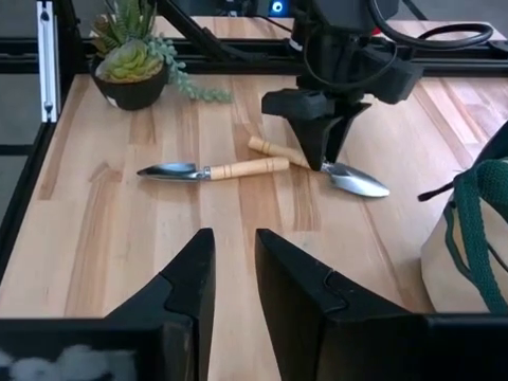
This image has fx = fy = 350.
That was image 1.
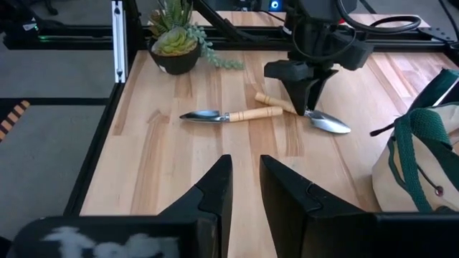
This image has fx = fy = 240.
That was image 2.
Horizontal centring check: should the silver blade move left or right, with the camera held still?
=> left
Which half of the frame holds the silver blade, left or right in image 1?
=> right
